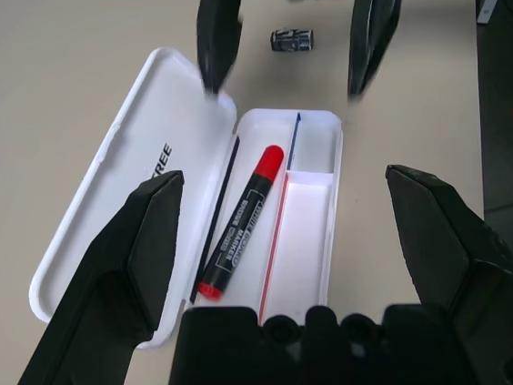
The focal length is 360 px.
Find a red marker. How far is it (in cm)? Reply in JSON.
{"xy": [241, 223], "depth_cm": 25.2}
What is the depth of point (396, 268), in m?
0.23
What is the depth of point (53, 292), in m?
0.18
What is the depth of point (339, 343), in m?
0.06
